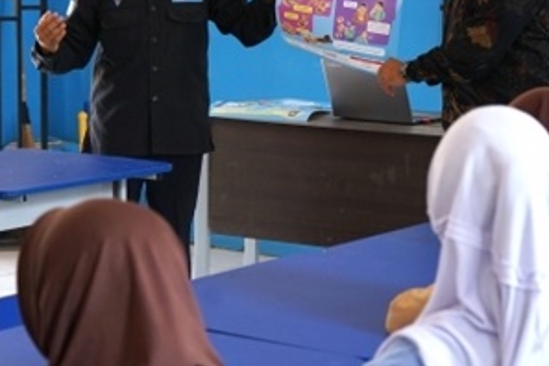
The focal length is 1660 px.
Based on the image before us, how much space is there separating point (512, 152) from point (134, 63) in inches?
112

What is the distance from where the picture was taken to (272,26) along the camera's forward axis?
197 inches

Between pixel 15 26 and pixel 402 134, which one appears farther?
pixel 15 26

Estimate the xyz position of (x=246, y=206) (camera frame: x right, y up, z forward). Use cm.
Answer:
(-10, -8, 592)

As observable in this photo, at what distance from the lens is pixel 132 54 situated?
4913 mm

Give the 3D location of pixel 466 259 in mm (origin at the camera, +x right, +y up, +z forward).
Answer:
(259, -103, 2233)

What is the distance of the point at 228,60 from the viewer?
7.40 metres

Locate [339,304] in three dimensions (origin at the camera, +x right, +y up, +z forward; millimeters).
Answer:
(123, -230, 3166)

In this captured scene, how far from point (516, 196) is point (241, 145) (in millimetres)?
3754

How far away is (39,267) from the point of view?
70.1 inches

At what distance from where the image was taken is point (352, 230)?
18.5 feet

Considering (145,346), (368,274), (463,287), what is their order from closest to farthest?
(145,346) < (463,287) < (368,274)

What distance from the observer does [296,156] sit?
574 centimetres

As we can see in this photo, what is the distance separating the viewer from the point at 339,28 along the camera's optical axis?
4696 mm

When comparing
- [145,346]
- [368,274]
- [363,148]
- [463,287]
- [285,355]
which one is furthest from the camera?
[363,148]

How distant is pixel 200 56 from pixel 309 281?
1764 millimetres

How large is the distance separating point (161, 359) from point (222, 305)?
1.43 metres

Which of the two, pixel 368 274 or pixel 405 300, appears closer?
pixel 405 300

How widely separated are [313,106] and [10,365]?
3.37 meters

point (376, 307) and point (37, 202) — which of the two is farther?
point (37, 202)

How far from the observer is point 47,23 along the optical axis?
4836 mm

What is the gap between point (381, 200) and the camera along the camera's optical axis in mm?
5544

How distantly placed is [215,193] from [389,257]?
2.45 m
